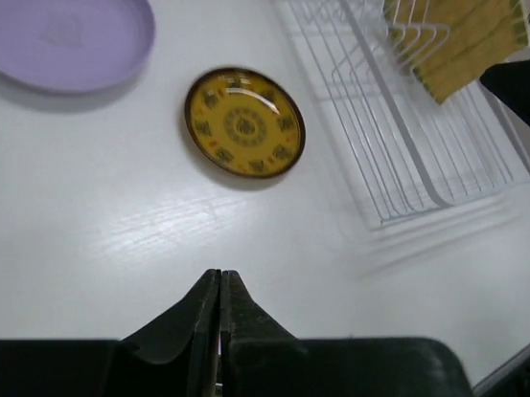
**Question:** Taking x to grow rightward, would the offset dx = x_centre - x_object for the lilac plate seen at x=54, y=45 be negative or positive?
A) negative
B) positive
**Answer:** B

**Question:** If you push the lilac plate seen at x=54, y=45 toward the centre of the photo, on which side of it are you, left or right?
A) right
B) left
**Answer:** B

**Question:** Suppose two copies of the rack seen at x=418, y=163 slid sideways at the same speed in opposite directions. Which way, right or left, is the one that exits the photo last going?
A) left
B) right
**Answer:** A

